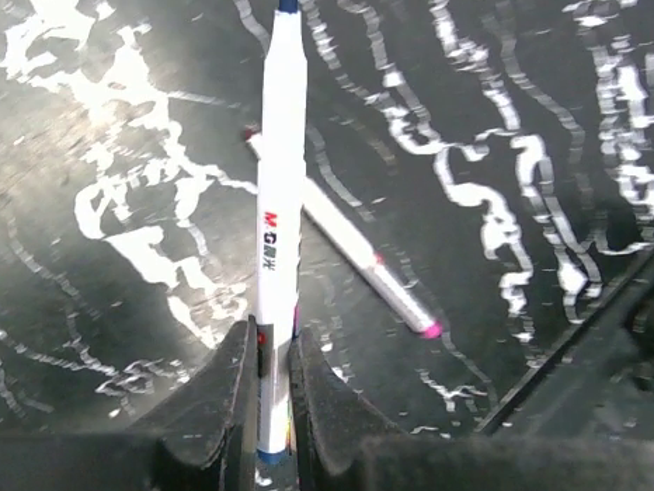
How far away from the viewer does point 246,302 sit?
236 mm

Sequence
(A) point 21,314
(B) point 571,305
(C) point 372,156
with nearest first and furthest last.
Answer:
(A) point 21,314 < (C) point 372,156 < (B) point 571,305

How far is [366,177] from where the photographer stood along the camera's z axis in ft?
0.858

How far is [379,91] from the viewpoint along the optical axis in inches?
10.37

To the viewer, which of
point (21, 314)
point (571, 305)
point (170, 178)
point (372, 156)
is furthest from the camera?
point (571, 305)

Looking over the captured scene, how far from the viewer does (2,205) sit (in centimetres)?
19.4

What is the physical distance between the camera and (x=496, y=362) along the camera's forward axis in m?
0.300

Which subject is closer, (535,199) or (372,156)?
(372,156)

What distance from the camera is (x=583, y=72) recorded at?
321mm

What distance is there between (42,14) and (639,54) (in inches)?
12.69

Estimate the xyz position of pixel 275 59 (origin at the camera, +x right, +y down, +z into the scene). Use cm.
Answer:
(-0.9, -3.4, 10.1)

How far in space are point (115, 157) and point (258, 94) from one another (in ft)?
0.218

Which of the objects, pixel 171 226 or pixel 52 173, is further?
pixel 171 226

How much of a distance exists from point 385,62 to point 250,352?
184mm

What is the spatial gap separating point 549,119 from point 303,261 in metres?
0.163

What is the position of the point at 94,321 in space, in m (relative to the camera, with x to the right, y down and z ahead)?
(-0.091, 0.030, 0.209)

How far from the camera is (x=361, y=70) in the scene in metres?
0.259

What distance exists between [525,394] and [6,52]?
0.976 feet

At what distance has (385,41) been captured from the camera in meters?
0.264

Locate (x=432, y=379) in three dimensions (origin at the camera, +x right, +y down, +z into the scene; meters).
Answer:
(0.053, 0.068, 0.282)

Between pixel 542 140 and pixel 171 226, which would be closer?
pixel 171 226

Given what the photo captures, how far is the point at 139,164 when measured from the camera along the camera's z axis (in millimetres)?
216
